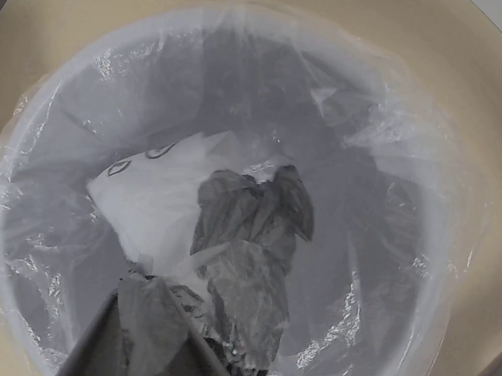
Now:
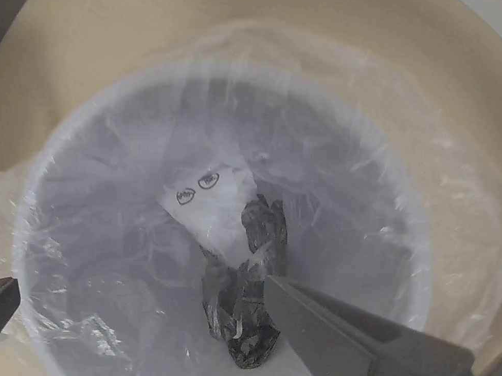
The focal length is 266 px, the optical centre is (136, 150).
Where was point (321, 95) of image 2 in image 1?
[315, 49]
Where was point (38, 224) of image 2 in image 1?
[17, 188]
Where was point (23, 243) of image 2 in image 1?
[5, 200]
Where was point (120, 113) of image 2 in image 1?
[105, 69]
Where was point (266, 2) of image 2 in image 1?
out of view
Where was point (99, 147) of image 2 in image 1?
[82, 107]
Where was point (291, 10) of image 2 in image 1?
out of view
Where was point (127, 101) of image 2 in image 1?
[112, 56]
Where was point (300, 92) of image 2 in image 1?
[293, 45]
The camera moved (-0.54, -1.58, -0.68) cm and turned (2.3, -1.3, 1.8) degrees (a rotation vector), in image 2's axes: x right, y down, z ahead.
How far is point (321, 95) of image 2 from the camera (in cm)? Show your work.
Same point in image 1: (315, 49)
Lens distortion: too large to triangulate
Depth ~ 9.6 cm
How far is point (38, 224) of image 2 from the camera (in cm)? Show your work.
Same point in image 1: (17, 188)
Lens distortion: too large to triangulate
Depth ~ 16.1 cm
